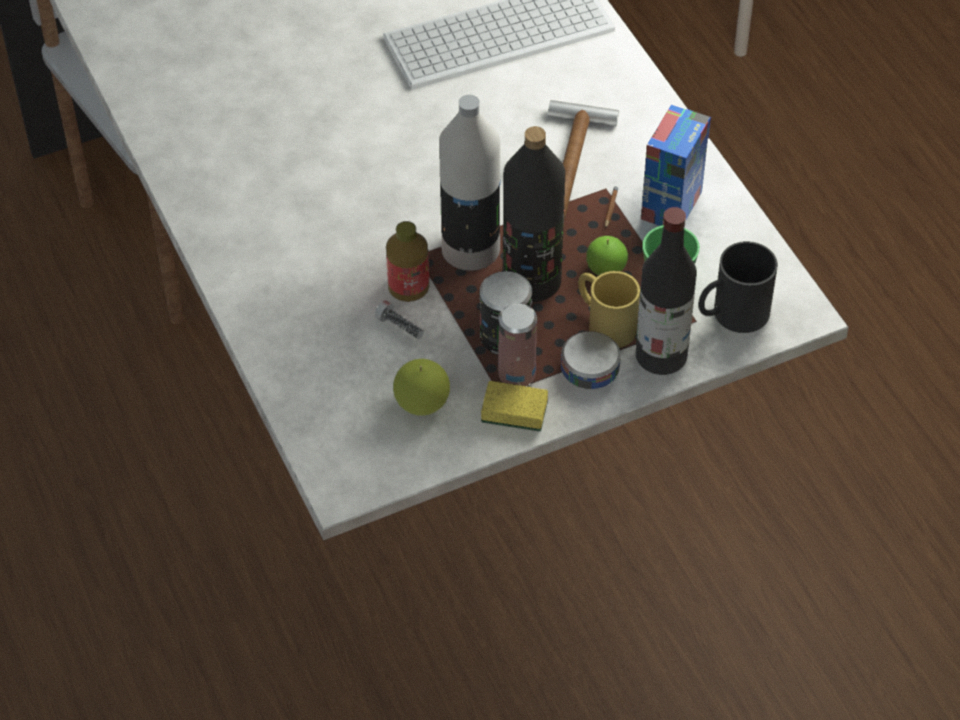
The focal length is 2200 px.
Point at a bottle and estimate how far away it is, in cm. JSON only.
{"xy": [666, 300], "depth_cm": 304.0}
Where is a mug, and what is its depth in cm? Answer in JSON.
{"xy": [743, 287], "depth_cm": 314.1}
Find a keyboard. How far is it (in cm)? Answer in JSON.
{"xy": [492, 36], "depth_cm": 358.7}
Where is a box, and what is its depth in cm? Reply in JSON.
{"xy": [674, 164], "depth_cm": 323.3}
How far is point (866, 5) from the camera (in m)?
4.970
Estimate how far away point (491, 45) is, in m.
3.571
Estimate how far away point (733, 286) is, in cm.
314.9
